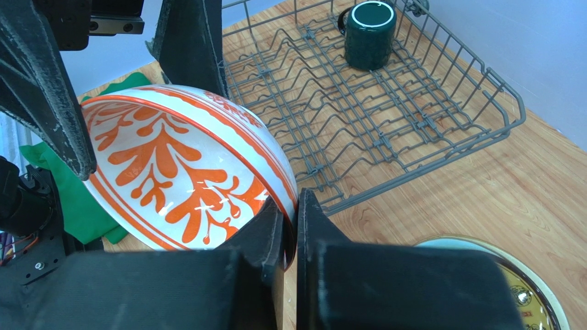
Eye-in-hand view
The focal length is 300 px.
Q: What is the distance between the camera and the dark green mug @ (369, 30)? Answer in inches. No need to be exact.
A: 19 in.
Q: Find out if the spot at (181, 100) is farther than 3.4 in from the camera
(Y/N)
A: Y
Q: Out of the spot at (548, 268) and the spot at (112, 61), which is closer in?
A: I'd say the spot at (548, 268).
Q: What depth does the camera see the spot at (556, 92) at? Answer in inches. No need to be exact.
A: The depth is 17 in.
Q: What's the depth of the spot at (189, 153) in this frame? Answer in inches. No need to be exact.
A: Somewhere near 7 in.
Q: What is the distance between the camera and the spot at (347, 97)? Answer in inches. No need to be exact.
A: Somewhere near 21 in.
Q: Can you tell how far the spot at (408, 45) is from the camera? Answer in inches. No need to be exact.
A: 23 in from the camera.
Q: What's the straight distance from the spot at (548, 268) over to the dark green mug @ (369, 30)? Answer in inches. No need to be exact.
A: The distance is about 17 in.
